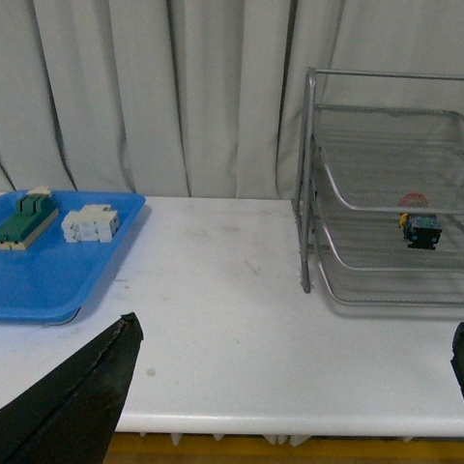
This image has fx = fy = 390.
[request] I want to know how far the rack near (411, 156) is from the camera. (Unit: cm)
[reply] Maybe 68.2 centimetres.
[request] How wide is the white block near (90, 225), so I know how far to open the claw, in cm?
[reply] Approximately 8.3 centimetres.
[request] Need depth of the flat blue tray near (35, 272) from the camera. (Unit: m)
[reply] That's 0.539 metres.
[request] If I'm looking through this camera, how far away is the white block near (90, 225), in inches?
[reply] Estimated at 23.0 inches.
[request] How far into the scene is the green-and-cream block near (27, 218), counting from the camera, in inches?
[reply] The depth is 24.0 inches.
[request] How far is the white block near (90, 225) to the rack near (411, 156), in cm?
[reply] They're about 55.1 centimetres apart.
